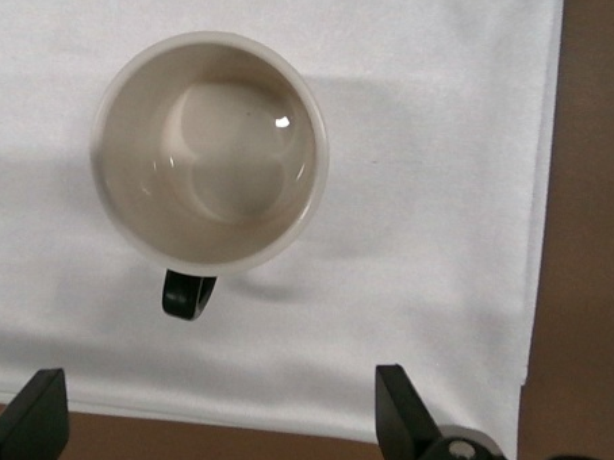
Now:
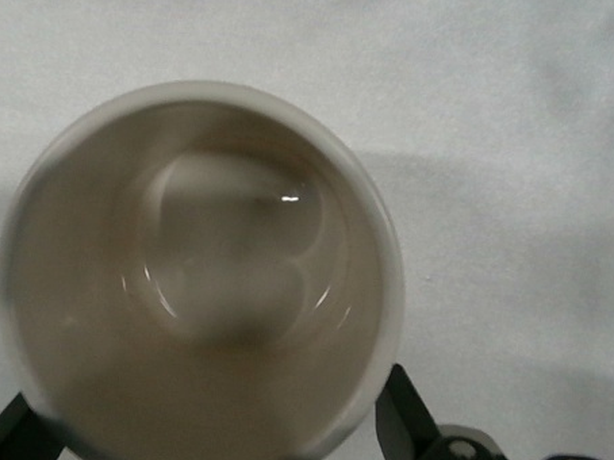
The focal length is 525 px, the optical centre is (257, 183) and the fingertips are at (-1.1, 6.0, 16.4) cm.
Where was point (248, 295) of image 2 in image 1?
[245, 180]
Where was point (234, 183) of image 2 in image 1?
[232, 103]
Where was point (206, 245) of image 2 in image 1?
[214, 147]
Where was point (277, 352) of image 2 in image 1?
[267, 217]
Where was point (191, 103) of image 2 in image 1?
[201, 46]
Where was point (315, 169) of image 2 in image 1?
[288, 92]
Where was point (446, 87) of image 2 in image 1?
[384, 23]
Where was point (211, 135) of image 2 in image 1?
[214, 70]
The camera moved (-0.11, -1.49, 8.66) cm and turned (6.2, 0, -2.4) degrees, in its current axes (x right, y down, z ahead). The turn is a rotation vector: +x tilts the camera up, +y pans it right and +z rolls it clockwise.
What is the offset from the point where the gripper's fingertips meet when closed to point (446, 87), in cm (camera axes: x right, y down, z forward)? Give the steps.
Same point in image 1: (384, 23)
Lens distortion: small
Corrected for the turn = (384, 23) rotated by (-6.2, 0, 2.4) degrees = (386, 89)
Parallax in x = 386 - 446 = -60 px
Pixels from centre = 386 - 257 = 129 px
Depth = (focal length * move right - pixels from centre * move ahead) / parallax = (525 * (-0.11) - 129 * 8.66) / (-60) = (-57.75 - 1117.14) / (-60) = -1174.89 / (-60) = 19.6 cm
Right of the camera = (x - centre x) * depth / focal length = (446 - 257) * 19.6 / 525 = 7.1 cm
Down from the camera = (y - centre y) * depth / focal length = (87 - 183) * 19.6 / 525 = -3.6 cm
Offset = (right, down, depth) - fingertips = (7.1, -3.6, 19.6) - (-1.1, 6.0, 16.4) = (8.2, -9.6, 3.2) cm
Between the fingers? no
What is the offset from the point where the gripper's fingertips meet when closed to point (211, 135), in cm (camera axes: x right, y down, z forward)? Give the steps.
Same point in image 1: (214, 70)
Lens distortion: small
Corrected for the turn = (214, 70) rotated by (-6.2, 0, 2.4) degrees = (218, 127)
Parallax in y = 127 - 135 = -8 px, too small to triangulate
Estimated depth: about 18.2 cm
Right of the camera = (x - centre x) * depth / focal length = (211 - 257) * 18.2 / 525 = -1.6 cm
Down from the camera = (y - centre y) * depth / focal length = (135 - 183) * 18.2 / 525 = -1.7 cm
Offset = (right, down, depth) - fingertips = (-1.6, -1.7, 18.2) - (-1.1, 6.0, 16.4) = (-0.5, -7.7, 1.8) cm
Between the fingers? no
